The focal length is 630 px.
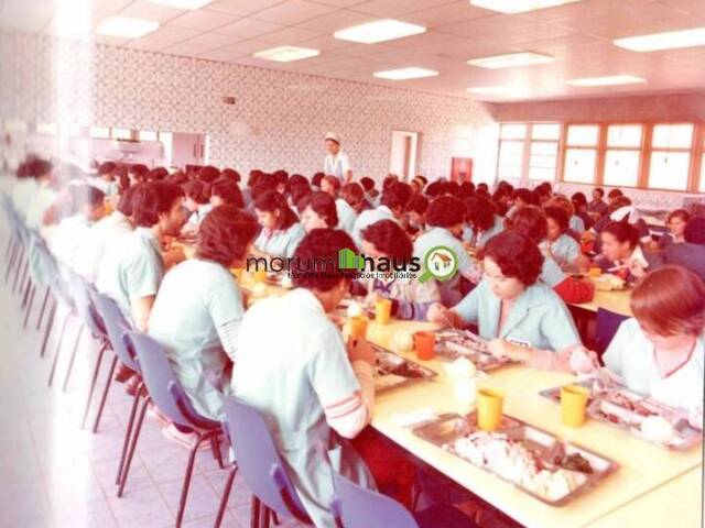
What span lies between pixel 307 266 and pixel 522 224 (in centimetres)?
181

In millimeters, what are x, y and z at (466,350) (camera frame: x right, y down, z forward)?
(366, 277, 2025)

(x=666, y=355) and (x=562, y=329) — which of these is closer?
(x=666, y=355)

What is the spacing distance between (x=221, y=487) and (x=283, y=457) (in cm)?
92

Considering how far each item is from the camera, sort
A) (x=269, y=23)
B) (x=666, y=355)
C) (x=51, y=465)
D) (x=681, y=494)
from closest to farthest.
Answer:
(x=51, y=465), (x=681, y=494), (x=666, y=355), (x=269, y=23)

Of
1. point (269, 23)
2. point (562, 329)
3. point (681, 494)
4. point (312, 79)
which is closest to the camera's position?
point (681, 494)

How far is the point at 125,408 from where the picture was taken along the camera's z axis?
9.55ft

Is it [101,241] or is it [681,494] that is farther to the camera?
[101,241]

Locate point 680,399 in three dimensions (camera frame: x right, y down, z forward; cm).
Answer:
(85, 35, 164)

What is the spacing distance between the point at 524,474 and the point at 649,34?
4.77 metres

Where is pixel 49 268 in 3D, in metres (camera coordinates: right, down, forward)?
(-0.28, 0.00, 0.57)

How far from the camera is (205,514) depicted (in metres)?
2.10

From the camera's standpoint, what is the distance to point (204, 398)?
6.41 feet

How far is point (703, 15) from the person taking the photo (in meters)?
4.29

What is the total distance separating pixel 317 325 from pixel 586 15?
395 centimetres

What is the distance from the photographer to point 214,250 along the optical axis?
2018 mm

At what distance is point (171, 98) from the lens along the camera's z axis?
25.3 feet

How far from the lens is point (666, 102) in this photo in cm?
873

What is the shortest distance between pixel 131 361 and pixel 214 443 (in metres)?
0.41

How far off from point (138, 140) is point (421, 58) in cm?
350

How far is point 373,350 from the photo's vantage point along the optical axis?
75.4 inches

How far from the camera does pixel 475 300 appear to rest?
2.49 metres

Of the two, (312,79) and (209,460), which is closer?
(209,460)
